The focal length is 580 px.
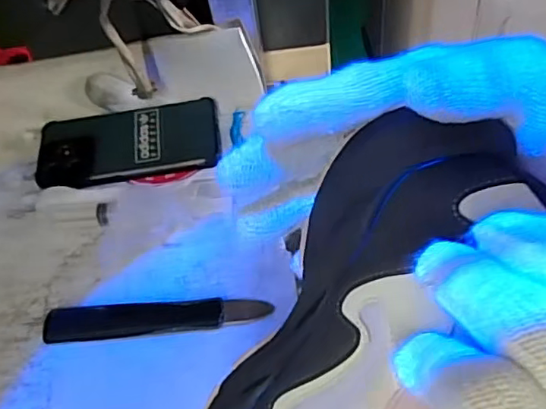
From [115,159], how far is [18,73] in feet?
0.490

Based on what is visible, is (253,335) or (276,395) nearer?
(276,395)

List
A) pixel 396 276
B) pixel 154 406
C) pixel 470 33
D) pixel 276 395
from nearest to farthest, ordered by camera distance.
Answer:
pixel 396 276 < pixel 276 395 < pixel 154 406 < pixel 470 33

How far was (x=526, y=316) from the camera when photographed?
0.141 metres

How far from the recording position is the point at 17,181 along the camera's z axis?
1.786 ft

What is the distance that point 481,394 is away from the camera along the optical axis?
13.3 cm

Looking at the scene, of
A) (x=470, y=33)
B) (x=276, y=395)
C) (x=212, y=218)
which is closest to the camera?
(x=276, y=395)

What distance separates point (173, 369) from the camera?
426mm

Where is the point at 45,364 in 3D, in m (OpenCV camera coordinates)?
(-0.166, 0.117, 0.431)

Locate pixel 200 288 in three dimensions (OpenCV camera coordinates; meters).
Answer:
(-0.057, 0.067, 0.465)

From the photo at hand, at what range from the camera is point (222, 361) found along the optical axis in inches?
16.70

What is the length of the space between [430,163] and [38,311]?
0.355 metres

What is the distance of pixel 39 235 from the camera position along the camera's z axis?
0.501m

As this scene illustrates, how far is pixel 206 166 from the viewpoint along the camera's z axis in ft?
1.735

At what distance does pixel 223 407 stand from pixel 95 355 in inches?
6.92

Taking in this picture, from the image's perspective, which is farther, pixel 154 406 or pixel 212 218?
pixel 212 218

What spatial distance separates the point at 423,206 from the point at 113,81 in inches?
16.95

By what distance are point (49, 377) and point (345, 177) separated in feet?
0.970

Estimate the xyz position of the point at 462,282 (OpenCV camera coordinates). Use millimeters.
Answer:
(56, 23, 169)

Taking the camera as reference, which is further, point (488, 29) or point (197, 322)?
point (488, 29)

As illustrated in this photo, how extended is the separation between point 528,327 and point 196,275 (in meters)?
0.357

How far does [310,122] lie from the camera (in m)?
0.223

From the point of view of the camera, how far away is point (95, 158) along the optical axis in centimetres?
54.1
